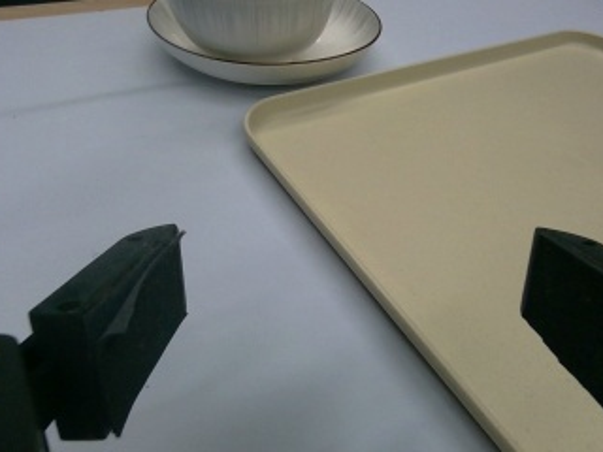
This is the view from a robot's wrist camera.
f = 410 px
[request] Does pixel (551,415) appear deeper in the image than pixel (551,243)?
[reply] Yes
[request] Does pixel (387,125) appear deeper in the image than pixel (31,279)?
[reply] Yes
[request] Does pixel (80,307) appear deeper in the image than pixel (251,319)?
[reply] No
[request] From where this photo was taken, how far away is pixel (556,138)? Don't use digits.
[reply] Two hundred seventy-nine millimetres
